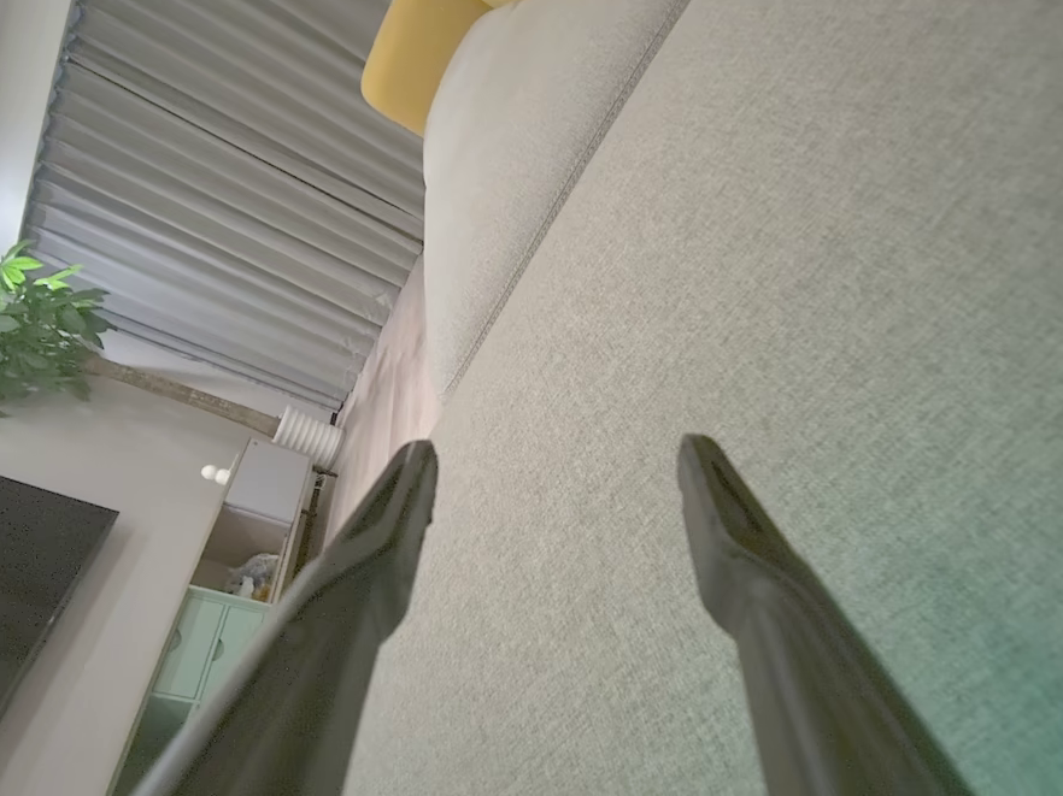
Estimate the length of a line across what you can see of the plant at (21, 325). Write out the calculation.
Physical size ≈ 70.8 cm
Opposite edges: (6, 253), (36, 392)
Apparent size = √((36 − 6)² + (392 − 253)²) = 142 px
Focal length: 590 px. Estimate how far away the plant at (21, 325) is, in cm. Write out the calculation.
Distance = focal length × physical size / apparent size = 590 × 70.8 / 142 = 294.2 cm
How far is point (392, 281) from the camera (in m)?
3.88
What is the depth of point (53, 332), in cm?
289.2
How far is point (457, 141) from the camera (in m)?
1.15
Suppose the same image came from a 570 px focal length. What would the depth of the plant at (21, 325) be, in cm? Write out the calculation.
Distance = focal length × physical size / apparent size = 570 × 70.8 / 142 = 284.2 cm
